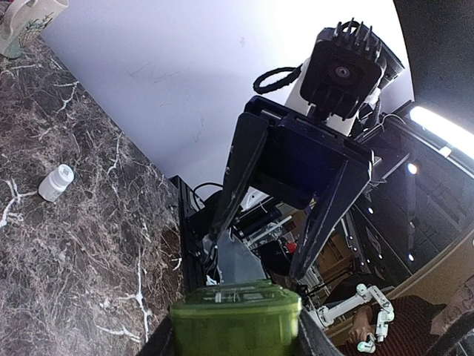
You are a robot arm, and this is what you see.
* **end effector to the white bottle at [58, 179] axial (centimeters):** 17.3
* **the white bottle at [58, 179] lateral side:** left
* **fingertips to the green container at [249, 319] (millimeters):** 31
